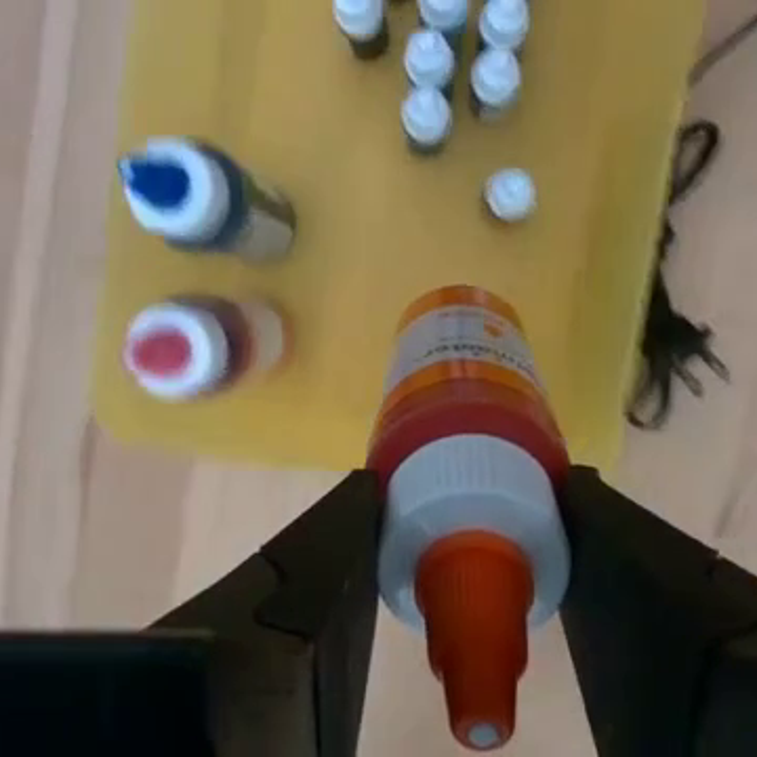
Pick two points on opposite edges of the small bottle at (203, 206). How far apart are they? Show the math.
Real size ≈ 3.1 cm
Opposite edges: (180, 246), (231, 159)
Apparent size = √((231 − 180)² + (246 − 159)²) = 101 px
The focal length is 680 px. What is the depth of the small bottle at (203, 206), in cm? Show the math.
Depth = focal length × real size / apparent size = 680 × 3.1 / 101 = 20.9 cm
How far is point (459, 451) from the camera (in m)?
0.10
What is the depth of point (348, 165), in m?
0.29
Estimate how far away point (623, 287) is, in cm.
29.5
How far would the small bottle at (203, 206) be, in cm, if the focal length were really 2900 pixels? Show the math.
Depth = focal length × real size / apparent size = 2900 × 3.1 / 101 = 89.0 cm
